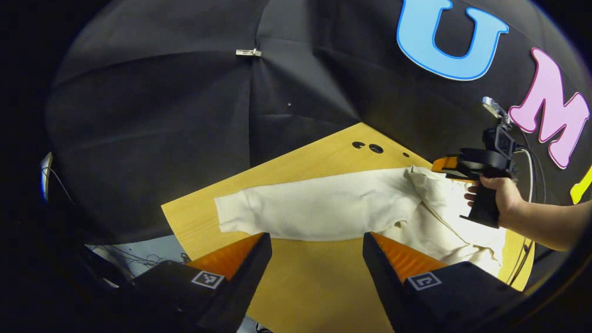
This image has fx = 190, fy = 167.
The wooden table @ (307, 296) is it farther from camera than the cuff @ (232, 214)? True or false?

False.

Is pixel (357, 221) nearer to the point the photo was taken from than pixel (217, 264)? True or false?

False.

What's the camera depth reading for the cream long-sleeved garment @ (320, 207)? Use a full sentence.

The cream long-sleeved garment @ (320, 207) is at a depth of 38.7 cm.

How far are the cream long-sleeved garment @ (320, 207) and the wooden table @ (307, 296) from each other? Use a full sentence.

In the real scene, the cream long-sleeved garment @ (320, 207) and the wooden table @ (307, 296) are separated by 20.8 cm, point to point.

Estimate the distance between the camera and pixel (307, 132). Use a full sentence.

In this image, the depth of pixel (307, 132) is roughly 82.3 cm.

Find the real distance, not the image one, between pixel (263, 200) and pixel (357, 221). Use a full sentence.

The real-world distance between pixel (263, 200) and pixel (357, 221) is approximately 19.9 cm.

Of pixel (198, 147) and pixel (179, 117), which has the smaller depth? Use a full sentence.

Comparing how far pixel (198, 147) and pixel (179, 117) are from the camera, the nearer is pixel (179, 117).

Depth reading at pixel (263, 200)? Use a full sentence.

Pixel (263, 200) appears at a camera distance of 37.8 cm.

